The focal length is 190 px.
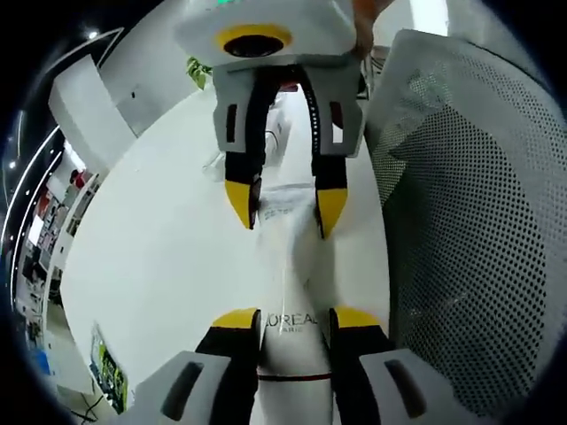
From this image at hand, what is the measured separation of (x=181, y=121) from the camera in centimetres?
52.6

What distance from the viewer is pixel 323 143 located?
0.348ft

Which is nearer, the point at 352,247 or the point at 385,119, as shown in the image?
the point at 352,247

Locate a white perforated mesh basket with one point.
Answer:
(478,230)

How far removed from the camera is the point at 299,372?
0.07 metres

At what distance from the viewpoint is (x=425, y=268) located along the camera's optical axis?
0.12 metres

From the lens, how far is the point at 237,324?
0.269ft

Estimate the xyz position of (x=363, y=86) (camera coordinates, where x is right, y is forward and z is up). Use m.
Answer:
(0.045, 0.089, 0.088)

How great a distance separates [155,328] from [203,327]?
0.235 ft

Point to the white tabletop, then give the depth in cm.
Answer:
(159, 257), 18.4 cm

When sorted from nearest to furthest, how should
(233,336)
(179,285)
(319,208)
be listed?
(233,336) < (319,208) < (179,285)

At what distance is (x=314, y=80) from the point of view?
8.3cm

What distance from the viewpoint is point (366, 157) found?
0.19 meters

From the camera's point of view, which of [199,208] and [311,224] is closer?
[311,224]

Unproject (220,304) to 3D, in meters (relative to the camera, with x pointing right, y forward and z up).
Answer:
(-0.061, 0.140, -0.067)

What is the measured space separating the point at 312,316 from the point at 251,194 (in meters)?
0.09

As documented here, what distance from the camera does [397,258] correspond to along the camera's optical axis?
0.436ft

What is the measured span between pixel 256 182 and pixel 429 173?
0.492 feet

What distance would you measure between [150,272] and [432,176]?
0.32 metres
